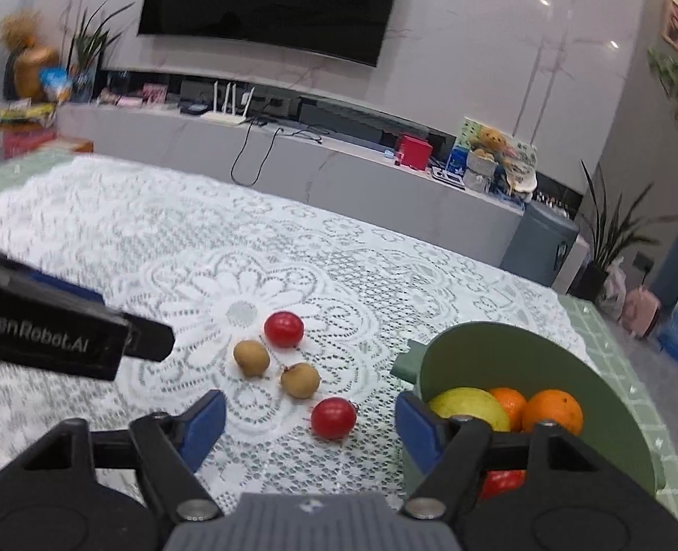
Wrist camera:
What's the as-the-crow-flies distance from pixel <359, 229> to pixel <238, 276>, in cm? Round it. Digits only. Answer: 25
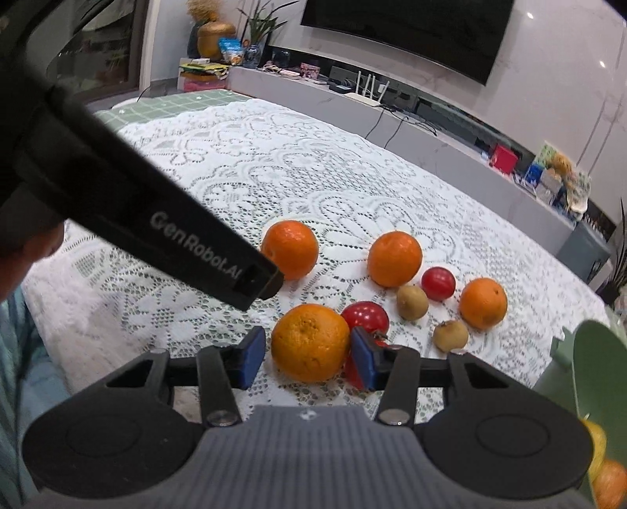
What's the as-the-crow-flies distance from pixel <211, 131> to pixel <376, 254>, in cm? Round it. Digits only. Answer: 34
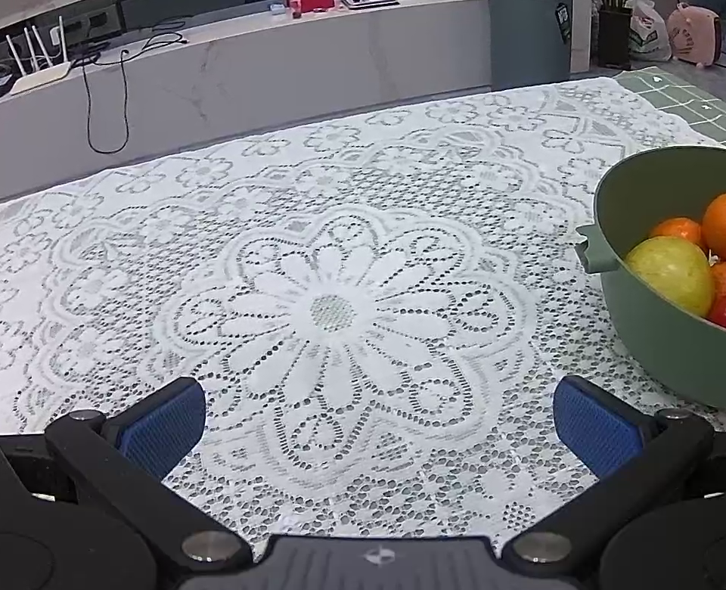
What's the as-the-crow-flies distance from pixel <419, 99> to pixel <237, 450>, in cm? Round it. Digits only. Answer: 158
